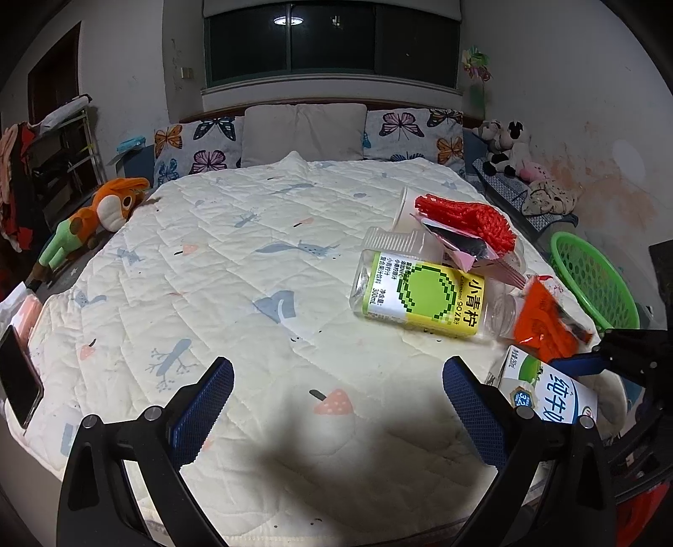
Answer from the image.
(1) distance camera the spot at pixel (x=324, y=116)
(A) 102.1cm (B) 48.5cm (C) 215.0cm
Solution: (A)
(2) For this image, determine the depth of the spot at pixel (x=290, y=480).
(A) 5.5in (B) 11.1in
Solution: (A)
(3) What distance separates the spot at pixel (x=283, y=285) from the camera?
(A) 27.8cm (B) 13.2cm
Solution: (A)
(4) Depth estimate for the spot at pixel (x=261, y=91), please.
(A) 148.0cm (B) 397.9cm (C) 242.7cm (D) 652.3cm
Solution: (A)
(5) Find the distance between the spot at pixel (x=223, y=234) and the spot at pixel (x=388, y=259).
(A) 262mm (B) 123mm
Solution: (A)
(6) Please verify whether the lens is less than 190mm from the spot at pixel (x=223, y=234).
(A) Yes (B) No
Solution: (B)
